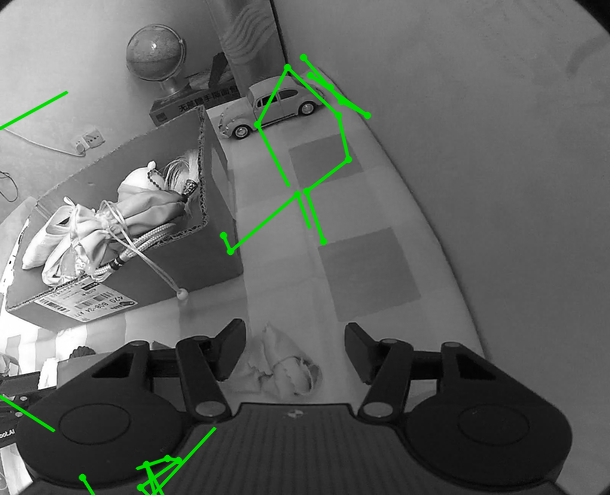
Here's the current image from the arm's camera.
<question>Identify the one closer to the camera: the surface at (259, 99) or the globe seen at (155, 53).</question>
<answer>The surface at (259, 99).</answer>
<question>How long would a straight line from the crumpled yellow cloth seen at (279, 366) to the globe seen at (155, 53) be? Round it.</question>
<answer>94 cm.</answer>
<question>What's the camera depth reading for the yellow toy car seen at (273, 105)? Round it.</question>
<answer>26 cm.</answer>
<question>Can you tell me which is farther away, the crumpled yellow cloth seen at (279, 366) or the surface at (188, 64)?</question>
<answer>The surface at (188, 64).</answer>
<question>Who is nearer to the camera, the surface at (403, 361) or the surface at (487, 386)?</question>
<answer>The surface at (487, 386).</answer>
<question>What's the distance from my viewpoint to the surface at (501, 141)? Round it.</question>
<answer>9 cm.</answer>
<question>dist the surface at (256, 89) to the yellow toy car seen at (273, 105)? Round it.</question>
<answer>3 cm.</answer>
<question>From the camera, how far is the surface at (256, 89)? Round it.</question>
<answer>26 cm.</answer>
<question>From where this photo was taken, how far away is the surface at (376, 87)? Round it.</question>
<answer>20 cm.</answer>
